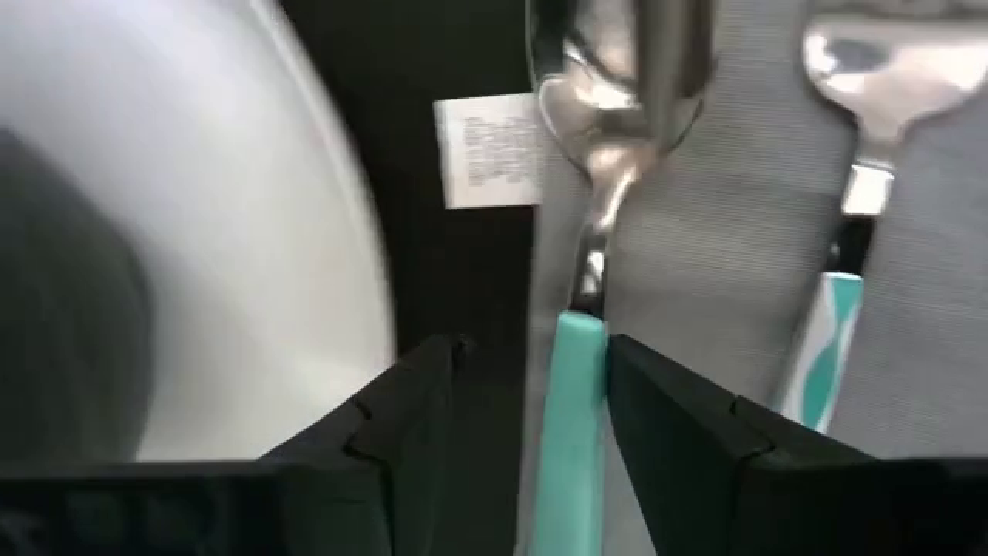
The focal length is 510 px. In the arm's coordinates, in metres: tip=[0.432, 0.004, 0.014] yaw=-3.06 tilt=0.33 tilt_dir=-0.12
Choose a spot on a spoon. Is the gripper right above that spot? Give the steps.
Spoon: pixel (573, 402)
Spot straight below the gripper: (539, 365)
Error right in the picture ≈ 0.007 m
Error up in the picture ≈ -0.007 m
Picture right, in the arm's axes = (cos(yaw), sin(yaw)) = (cos(-3.06), sin(-3.06)) = (-0.997, -0.082)
Picture up, in the arm's axes = (-sin(yaw), cos(yaw)) = (0.082, -0.997)
Move = error right × picture right + error up × picture up = 0.007 × (-0.997, -0.082) + (-0.007) × (0.082, -0.997) = (-0.008, 0.006) m
Goal = tip + move = (0.432, 0.004) + (-0.008, 0.006) = (0.424, 0.010) m
Distance to move = √((-0.008)² + 0.006²) = 0.010 m
Lined up (within 0.02 m)? 0.010 < 0.02, so yes
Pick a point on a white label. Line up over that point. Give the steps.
White label: pixel (488, 152)
Spot straight below the gripper: (539, 365)
Error right in the picture ≈ -0.015 m
Error up in the picture ≈ 0.044 m
Picture right, in the arm's axes = (cos(yaw), sin(yaw)) = (cos(-3.06), sin(-3.06)) = (-0.997, -0.082)
Picture up, in the arm's axes = (-sin(yaw), cos(yaw)) = (0.082, -0.997)
Move = error right × picture right + error up × picture up = -0.015 × (-0.997, -0.082) + 0.044 × (0.082, -0.997) = (0.019, -0.043) m
Goal = tip + move = (0.432, 0.004) + (0.019, -0.043) = (0.451, -0.039) m
Distance to move = √(0.019² + (-0.043)²) = 0.047 m
Lined up before the move (within 0.02 m)? 0.047 ≥ 0.02, so no
